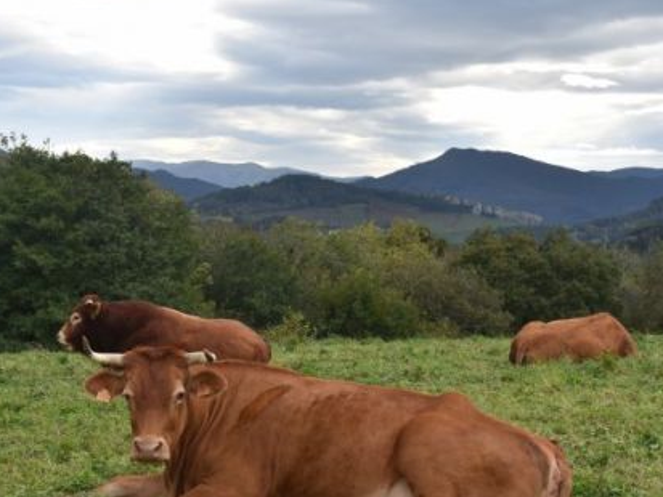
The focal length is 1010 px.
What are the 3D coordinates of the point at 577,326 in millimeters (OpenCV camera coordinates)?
(4637, 1480, 19384)

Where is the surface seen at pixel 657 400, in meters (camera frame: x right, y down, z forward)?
(4.36, 2.04, 13.76)

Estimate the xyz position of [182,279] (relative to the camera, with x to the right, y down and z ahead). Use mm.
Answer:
(-7336, 1537, 49397)

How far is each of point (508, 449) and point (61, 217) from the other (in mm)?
41069

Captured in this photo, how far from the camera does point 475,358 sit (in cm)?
2027

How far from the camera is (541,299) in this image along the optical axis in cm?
6565

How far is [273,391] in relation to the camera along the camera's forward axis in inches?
330

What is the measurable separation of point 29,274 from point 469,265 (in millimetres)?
33930

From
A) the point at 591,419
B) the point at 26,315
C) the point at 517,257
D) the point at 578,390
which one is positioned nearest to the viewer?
the point at 591,419

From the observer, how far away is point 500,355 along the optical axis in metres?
21.1

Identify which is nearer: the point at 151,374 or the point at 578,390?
the point at 151,374

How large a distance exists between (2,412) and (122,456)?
329 centimetres

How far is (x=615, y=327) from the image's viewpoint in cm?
1945

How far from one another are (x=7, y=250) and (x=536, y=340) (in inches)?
1289

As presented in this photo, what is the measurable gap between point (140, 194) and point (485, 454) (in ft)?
144

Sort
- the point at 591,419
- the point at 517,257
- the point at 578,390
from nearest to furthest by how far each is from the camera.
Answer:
1. the point at 591,419
2. the point at 578,390
3. the point at 517,257

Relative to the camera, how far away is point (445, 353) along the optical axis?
21.0 metres

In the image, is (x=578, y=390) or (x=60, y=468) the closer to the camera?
(x=60, y=468)

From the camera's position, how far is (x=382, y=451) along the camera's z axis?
7508 millimetres

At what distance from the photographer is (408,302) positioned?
55.5 metres

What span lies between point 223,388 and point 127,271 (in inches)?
1506

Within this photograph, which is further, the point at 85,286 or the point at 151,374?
the point at 85,286

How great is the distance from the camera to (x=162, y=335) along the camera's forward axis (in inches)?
640
